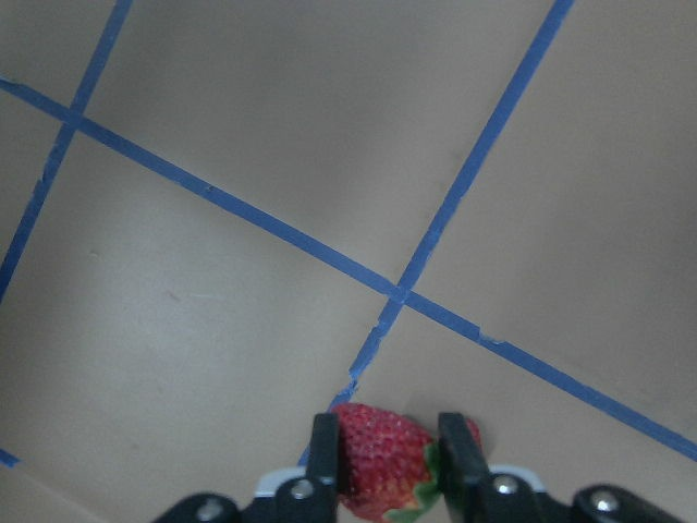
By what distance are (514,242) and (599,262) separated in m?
0.052

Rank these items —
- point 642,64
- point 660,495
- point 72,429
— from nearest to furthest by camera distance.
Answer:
point 642,64, point 660,495, point 72,429

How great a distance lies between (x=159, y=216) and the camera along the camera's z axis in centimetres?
32.5

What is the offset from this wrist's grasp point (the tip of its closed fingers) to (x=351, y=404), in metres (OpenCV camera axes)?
(-0.012, -0.012, 0.002)

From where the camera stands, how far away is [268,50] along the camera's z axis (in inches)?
12.14

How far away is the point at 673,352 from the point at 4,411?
44.1cm

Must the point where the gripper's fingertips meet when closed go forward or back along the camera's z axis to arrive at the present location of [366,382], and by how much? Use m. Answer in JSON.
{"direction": "forward", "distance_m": 0.163}

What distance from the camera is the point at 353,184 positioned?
312mm

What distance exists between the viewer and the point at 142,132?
0.320 m

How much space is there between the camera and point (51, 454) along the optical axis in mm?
349

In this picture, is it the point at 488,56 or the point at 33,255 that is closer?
the point at 488,56

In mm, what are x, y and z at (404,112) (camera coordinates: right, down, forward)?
(33, -91, 305)

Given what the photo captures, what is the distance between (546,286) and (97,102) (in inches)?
11.95

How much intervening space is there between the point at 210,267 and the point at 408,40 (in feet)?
0.608

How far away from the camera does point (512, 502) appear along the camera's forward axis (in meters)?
0.107

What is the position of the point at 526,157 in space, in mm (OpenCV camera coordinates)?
(105, -63, 301)

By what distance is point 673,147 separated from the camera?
0.293 metres

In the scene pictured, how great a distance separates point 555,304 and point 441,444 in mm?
190

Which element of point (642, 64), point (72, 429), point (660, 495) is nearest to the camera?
point (642, 64)

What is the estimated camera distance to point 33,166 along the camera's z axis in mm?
329

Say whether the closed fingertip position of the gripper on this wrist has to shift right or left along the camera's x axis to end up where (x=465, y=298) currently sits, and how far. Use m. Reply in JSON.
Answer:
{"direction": "right", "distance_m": 0.059}

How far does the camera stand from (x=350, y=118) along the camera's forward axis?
12.12 inches

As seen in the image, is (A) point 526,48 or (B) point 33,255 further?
(B) point 33,255

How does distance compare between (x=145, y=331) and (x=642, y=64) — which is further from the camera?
(x=145, y=331)

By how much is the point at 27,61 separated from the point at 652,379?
44.1cm

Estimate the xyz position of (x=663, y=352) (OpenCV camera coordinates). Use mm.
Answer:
(190, 54, 305)

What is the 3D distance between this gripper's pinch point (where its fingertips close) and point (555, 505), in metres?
0.057
